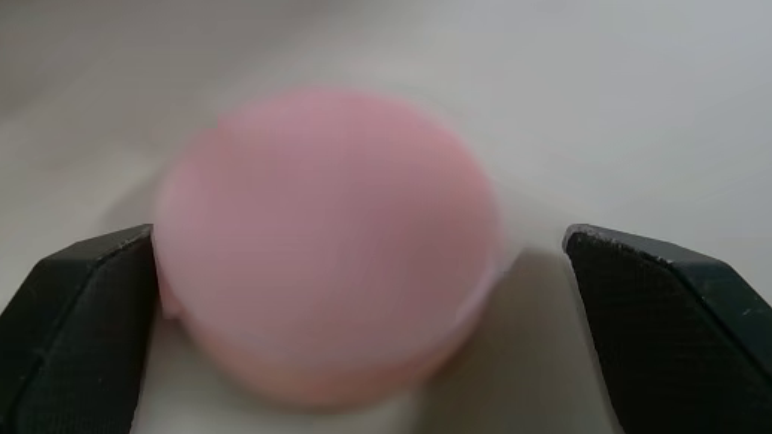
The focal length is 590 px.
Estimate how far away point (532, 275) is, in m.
0.098
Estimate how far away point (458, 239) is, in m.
0.086
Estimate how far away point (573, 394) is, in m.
0.088
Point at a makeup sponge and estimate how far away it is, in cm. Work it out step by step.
Location: (328, 233)
Edges: (163, 288), (496, 205)
Size in pixels = √((496 - 163)² + (288 - 205)²) = 343 px
Actual size ≈ 5.2 cm
Depth = focal length · actual size / size in pixels = 590 · 5.2 / 343 = 8.9 cm
